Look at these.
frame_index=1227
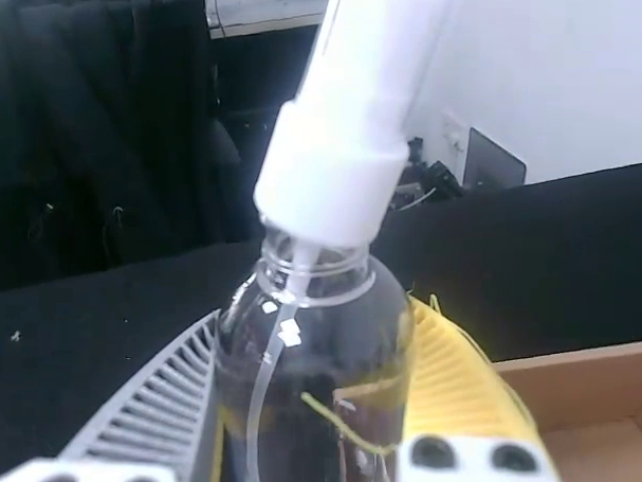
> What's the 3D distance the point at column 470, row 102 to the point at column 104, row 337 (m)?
1.320 metres
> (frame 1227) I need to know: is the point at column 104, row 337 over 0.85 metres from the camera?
no
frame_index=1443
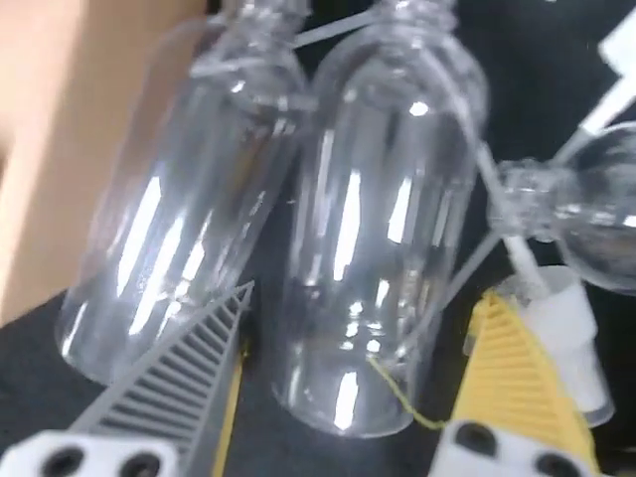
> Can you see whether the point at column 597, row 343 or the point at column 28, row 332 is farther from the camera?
the point at column 28, row 332
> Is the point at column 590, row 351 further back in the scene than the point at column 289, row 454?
no
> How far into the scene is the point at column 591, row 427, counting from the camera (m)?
0.144 metres
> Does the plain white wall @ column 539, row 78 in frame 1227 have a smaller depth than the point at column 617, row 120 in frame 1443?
no
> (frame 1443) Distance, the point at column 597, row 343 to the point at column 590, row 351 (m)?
0.011 metres
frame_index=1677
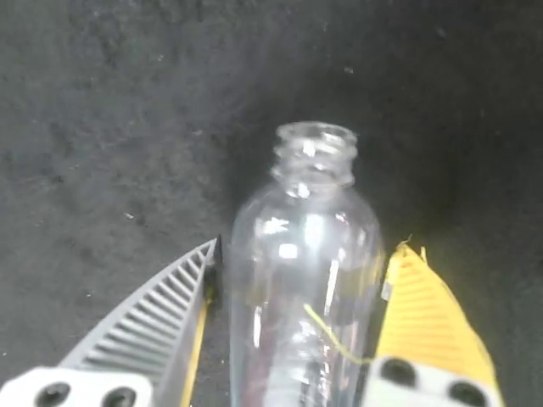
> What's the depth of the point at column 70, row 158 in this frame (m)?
0.133 metres
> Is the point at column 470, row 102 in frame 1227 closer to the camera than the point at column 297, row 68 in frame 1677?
no
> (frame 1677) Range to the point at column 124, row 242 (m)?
0.143 metres
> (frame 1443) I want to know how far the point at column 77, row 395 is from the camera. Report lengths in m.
0.180 metres
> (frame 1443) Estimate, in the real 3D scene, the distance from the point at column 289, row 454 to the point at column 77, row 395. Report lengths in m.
0.088 metres
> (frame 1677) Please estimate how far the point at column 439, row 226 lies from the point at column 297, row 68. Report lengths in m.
0.068 metres
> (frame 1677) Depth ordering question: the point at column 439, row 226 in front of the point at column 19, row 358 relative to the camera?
yes
